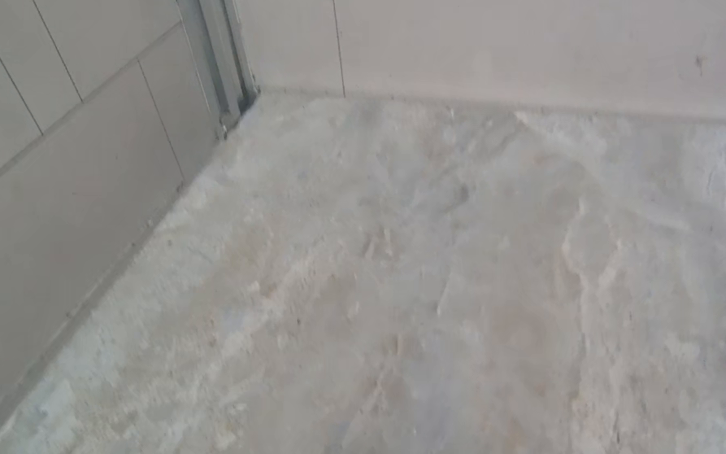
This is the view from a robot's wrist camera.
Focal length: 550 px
The point at (515, 242) lies at roughly 11.4 inches from the camera.
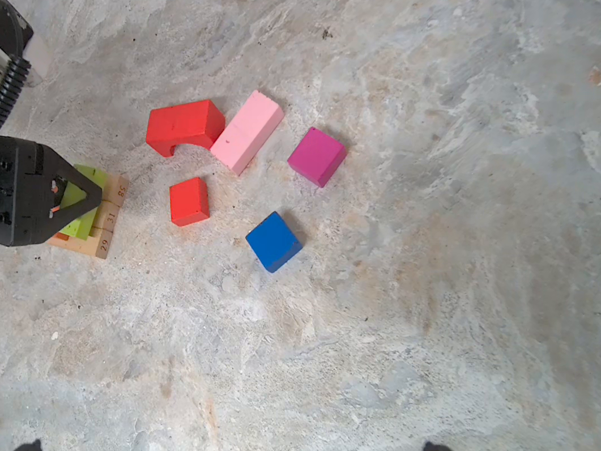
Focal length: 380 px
The point at (340, 405) lies at roughly 9.8 inches from the camera.
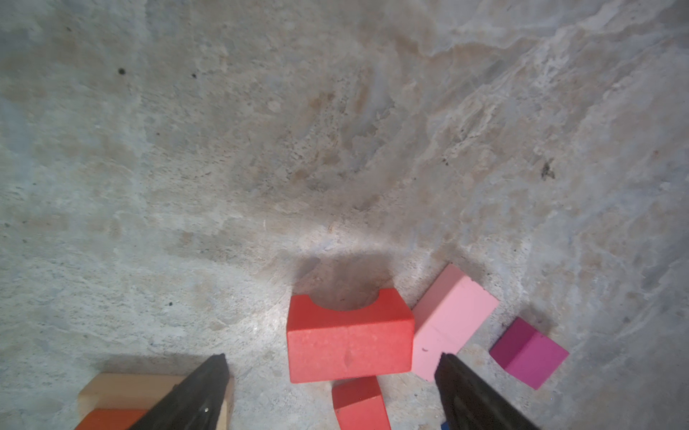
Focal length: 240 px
The point at (254, 62) lies at roughly 4.3 inches from the camera.
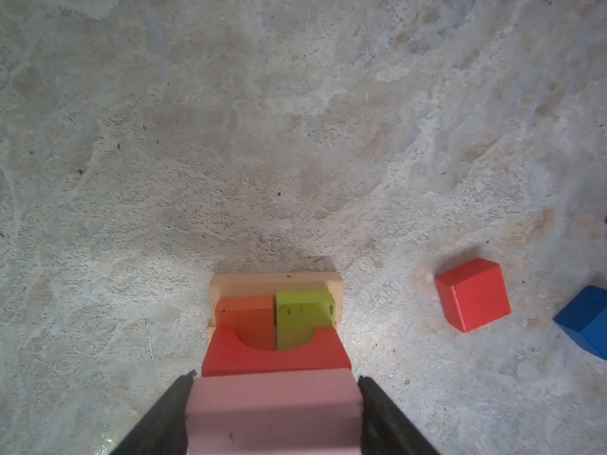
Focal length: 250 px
The point at (368, 369) lies at roughly 6.7 inches from the camera.
